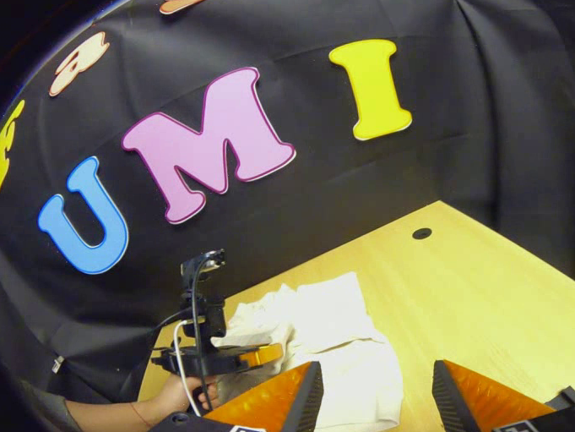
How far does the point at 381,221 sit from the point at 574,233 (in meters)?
0.58

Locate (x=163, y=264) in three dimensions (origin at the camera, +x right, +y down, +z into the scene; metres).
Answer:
(-0.364, 0.138, 0.709)

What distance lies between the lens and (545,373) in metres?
0.16

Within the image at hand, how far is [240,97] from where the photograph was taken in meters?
0.56

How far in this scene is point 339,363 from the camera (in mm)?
381

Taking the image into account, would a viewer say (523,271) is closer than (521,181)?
Yes

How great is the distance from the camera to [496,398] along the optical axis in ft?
0.20

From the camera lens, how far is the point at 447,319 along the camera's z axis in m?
0.36

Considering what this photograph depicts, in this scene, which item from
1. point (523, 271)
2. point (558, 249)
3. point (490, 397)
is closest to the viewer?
point (490, 397)

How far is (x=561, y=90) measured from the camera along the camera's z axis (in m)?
0.30

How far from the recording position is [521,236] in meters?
0.57

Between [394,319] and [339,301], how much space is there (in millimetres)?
143

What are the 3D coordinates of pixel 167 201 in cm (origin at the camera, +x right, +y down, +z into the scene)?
(-30.3, -4.8, 62.9)

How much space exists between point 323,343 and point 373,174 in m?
0.50

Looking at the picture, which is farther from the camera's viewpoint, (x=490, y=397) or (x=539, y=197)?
(x=539, y=197)

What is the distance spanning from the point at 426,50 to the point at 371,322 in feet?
2.49

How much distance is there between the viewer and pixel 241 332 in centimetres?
59.3
